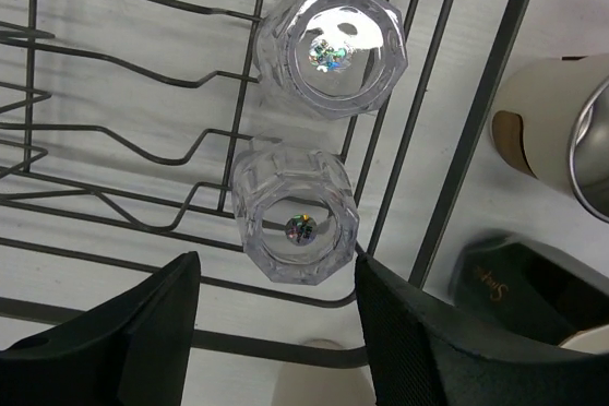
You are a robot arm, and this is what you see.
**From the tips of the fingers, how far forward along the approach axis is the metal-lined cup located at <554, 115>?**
6.6 cm.

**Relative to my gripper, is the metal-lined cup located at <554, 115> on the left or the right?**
Right.

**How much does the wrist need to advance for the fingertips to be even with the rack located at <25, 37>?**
13.1 cm.

